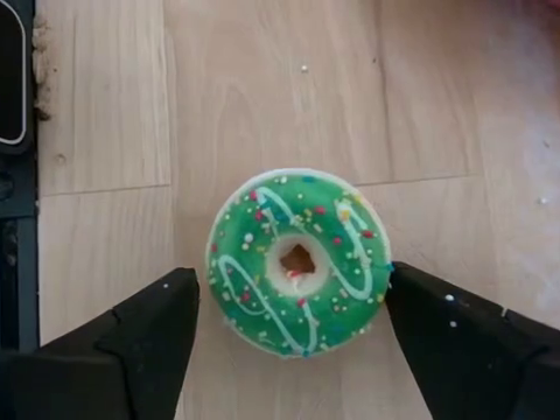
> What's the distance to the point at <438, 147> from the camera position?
0.110 metres
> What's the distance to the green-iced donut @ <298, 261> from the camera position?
0.098 metres
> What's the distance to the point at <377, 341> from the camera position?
0.107 metres
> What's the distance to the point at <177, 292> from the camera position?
0.082 metres
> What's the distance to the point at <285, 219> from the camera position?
0.091 metres
